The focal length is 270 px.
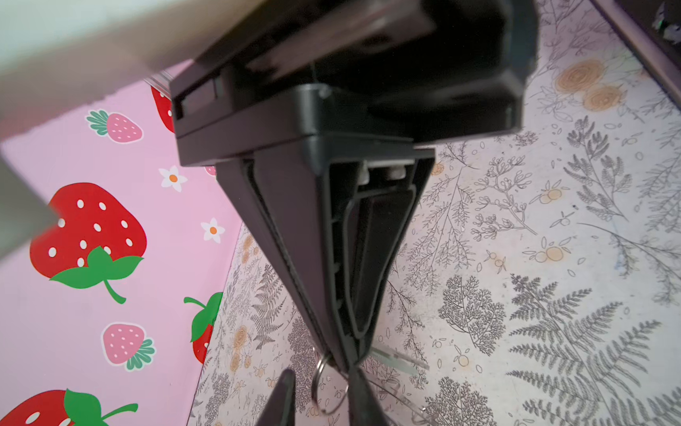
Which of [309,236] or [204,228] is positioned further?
[204,228]

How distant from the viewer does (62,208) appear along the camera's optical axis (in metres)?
0.449

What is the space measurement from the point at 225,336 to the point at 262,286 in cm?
12.6

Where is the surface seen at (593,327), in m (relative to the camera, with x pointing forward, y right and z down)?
(0.214, 0.195, 0.083)

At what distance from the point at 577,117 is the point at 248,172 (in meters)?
0.356

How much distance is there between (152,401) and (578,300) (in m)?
0.657

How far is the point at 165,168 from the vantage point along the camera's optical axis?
61.7 centimetres

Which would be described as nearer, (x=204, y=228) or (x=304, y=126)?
(x=304, y=126)

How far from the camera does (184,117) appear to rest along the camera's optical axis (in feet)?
0.278

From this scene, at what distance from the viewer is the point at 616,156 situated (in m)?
0.259

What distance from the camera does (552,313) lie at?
9.13 inches

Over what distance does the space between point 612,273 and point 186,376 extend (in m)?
0.674

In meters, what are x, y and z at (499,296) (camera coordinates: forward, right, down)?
(0.260, 0.151, 0.075)

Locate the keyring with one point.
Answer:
(322, 385)

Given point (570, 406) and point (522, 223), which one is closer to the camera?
point (570, 406)

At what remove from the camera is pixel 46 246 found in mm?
419

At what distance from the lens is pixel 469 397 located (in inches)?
9.32

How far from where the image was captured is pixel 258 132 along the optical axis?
0.199ft
